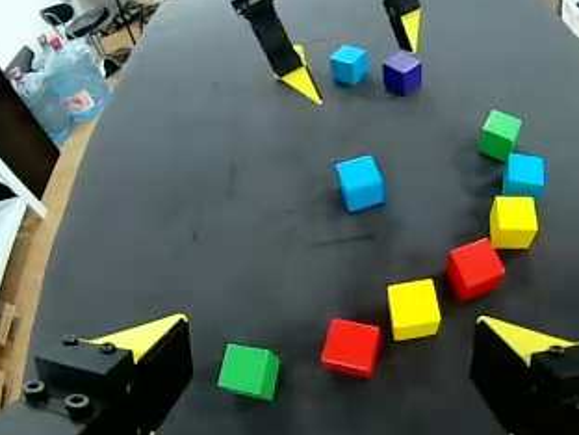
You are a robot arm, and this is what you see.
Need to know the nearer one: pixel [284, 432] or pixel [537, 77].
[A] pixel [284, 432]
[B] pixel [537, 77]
[A]
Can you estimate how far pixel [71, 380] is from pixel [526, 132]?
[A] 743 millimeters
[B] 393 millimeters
[B]
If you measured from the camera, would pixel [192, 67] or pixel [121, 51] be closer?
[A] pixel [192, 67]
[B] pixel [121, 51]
[A]
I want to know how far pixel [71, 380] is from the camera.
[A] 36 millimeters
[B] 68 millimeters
[B]
